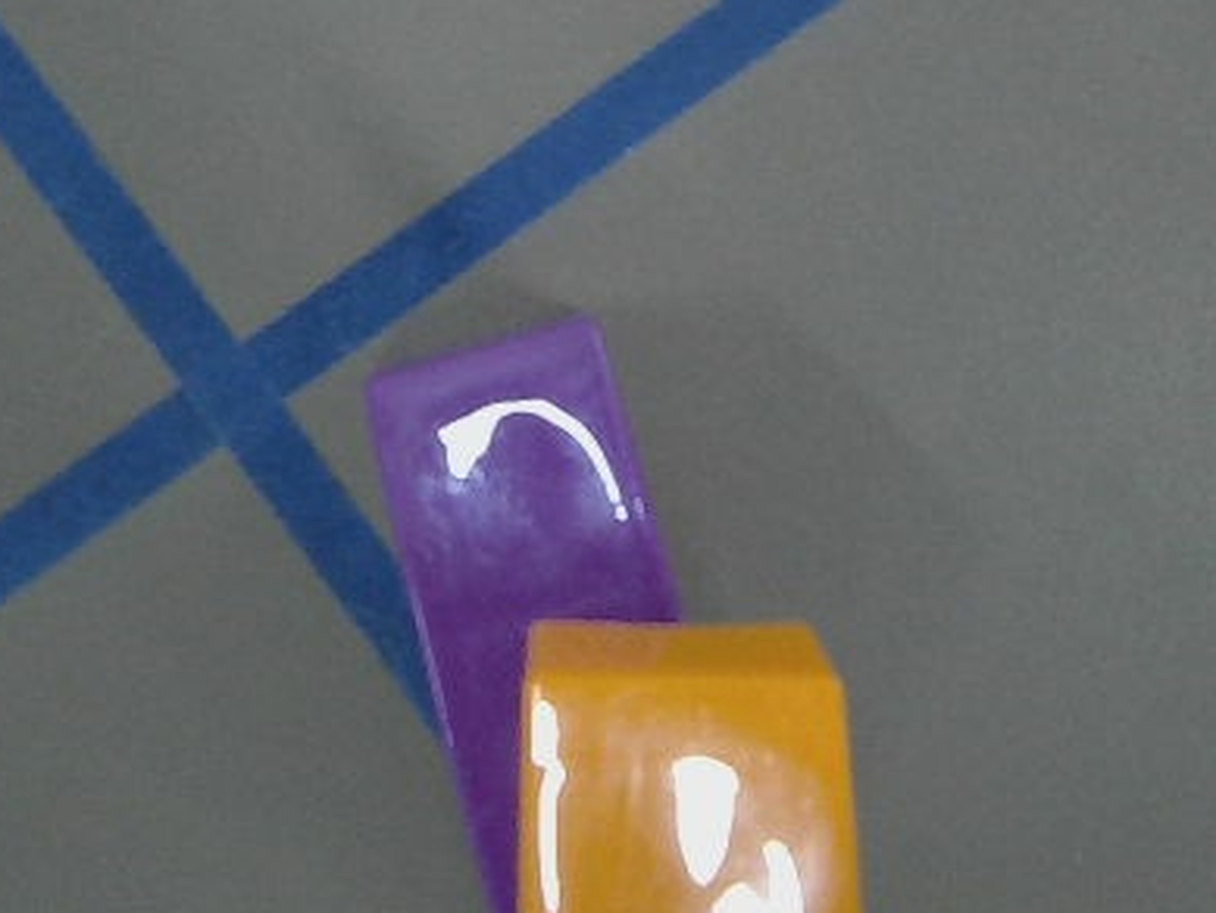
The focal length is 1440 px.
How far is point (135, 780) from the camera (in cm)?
20.0
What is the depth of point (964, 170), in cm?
20.1
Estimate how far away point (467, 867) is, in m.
0.201
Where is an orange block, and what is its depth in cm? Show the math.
Pixel: (692, 870)
Opposite edges: (523, 809), (851, 809)
Span in pixels = 851 - 523 = 328 px
True span ≈ 3.1 cm
Depth = focal length * true span / span in pixels = 1440 * 3.1 / 328 = 13.6 cm
